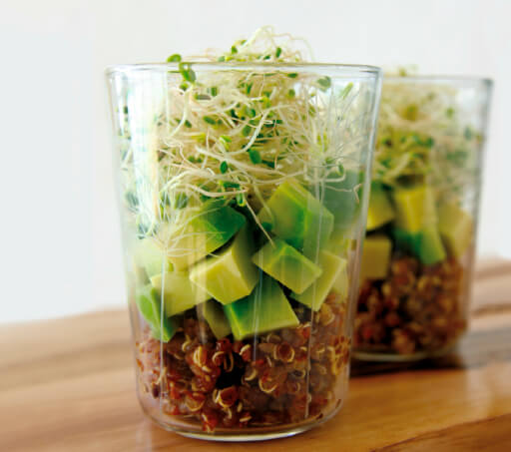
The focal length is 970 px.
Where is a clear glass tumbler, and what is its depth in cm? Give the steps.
Location: (242, 236)
Opposite edges: (239, 437), (248, 63)
Size in the image = sqrt((248 - 239)^2 + (437 - 63)^2) = 374 px
Real size ≈ 11.5 cm
Distance = focal length * real size / size in the image = 970 * 11.5 / 374 = 29.8 cm
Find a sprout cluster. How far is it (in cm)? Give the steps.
Location: (243, 131)
Opposite edges: (129, 181), (352, 85)
Size in the image = sqrt((352 - 129)^2 + (181 - 85)^2) = 243 px
Real size ≈ 7.4 cm
Distance = focal length * real size / size in the image = 970 * 7.4 / 243 = 29.5 cm
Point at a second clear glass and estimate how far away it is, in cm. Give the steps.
Location: (422, 217)
Opposite edges: (402, 358), (440, 77)
Size in the image = sqrt((440 - 402)^2 + (358 - 77)^2) = 284 px
Real size ≈ 10.9 cm
Distance = focal length * real size / size in the image = 970 * 10.9 / 284 = 37.2 cm
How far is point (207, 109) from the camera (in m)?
0.295
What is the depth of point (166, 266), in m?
0.300
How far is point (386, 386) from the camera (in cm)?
36.6
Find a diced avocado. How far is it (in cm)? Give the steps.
Location: (203, 232)
Opposite edges: (170, 259), (233, 209)
Size in the image = sqrt((233 - 170)^2 + (259 - 209)^2) = 80 px
Real size ≈ 2.4 cm
Distance = focal length * real size / size in the image = 970 * 2.4 / 80 = 29.1 cm
